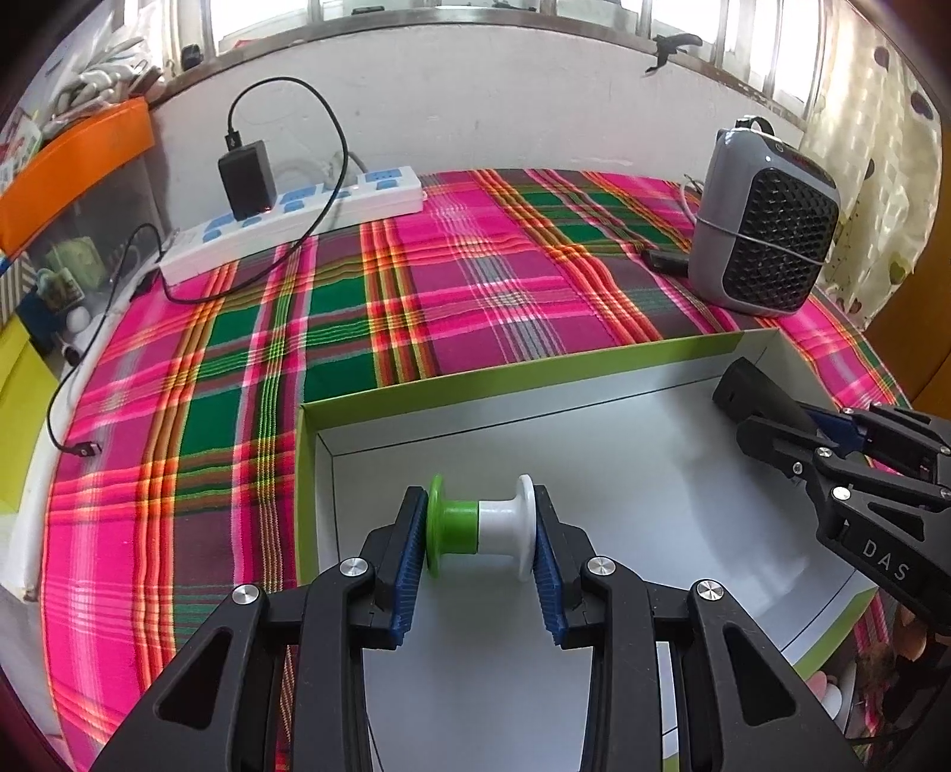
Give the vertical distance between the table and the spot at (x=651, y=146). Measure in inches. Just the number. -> 1.8
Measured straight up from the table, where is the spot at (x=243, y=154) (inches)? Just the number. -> 3.4
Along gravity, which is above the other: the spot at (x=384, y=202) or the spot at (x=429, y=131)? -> spot at (x=429, y=131)
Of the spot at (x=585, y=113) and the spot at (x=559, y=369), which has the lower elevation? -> spot at (x=559, y=369)
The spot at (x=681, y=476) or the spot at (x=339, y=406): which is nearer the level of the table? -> spot at (x=681, y=476)
